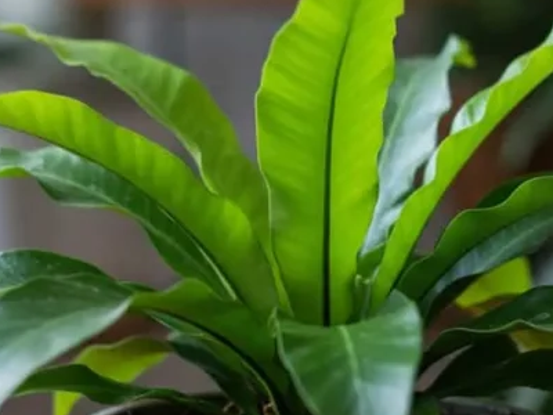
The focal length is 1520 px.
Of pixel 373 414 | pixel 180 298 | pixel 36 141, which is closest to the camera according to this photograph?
pixel 373 414

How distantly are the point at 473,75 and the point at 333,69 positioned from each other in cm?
138

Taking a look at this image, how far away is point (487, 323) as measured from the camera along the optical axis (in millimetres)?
586

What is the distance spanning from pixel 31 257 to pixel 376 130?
0.47 feet

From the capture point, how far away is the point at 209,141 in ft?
1.97

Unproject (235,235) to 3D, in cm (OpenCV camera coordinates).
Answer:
(-2, 1, 57)

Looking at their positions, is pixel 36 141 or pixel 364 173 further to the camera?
pixel 36 141

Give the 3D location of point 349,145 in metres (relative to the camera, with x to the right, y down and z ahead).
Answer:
(0.03, -0.02, 0.55)

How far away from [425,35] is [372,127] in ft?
4.77

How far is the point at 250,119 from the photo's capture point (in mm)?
2048

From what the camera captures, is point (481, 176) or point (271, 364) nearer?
point (271, 364)

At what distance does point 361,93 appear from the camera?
1.79 feet

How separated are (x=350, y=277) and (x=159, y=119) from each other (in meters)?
0.10

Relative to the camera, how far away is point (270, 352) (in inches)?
22.2

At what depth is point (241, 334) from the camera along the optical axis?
0.56 meters

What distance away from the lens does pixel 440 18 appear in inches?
76.0

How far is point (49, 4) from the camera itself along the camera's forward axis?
6.46ft

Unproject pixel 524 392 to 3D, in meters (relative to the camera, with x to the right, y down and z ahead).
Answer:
(0.21, 0.15, 1.26)

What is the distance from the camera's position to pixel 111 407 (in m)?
0.68

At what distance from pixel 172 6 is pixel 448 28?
41cm

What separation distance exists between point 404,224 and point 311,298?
1.8 inches

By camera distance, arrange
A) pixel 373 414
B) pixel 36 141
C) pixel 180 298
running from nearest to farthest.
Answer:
pixel 373 414
pixel 180 298
pixel 36 141

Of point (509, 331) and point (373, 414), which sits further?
point (509, 331)
